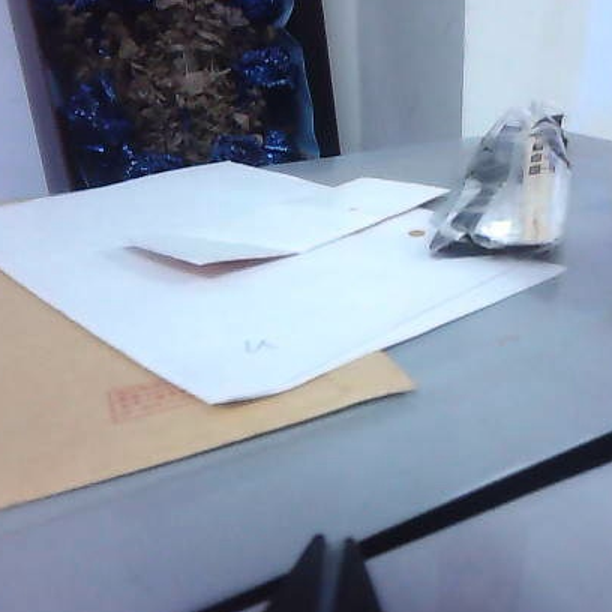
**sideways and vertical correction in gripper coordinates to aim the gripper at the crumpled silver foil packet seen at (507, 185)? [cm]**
right by 5.5 centimetres; down by 3.3 centimetres

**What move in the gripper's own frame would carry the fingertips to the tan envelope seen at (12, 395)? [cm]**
left by 8.3 centimetres; down by 2.4 centimetres; forward by 6.2 centimetres

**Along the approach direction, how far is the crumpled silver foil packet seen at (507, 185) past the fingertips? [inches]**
8.8 inches

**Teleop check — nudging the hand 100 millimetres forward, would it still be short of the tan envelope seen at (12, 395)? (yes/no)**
no

